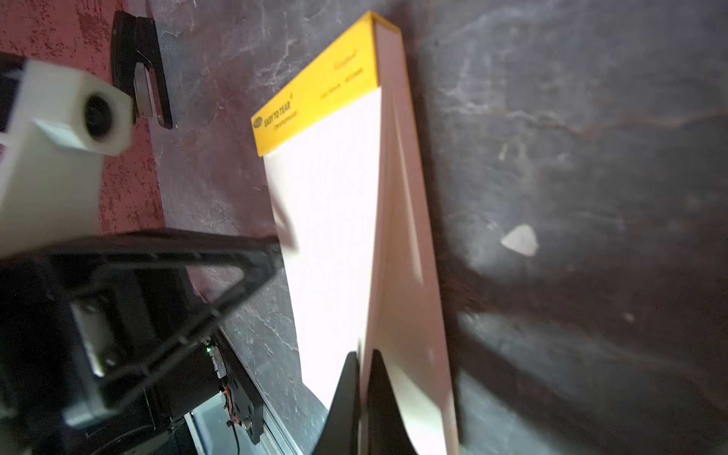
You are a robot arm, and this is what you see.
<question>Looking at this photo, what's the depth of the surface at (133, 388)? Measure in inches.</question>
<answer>Roughly 4.0 in from the viewpoint.</answer>
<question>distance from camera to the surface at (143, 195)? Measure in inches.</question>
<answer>Roughly 18.5 in.</answer>
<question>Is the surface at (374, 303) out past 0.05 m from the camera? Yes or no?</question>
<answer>Yes</answer>
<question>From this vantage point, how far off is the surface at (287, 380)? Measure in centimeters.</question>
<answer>Roughly 21.4 cm.</answer>
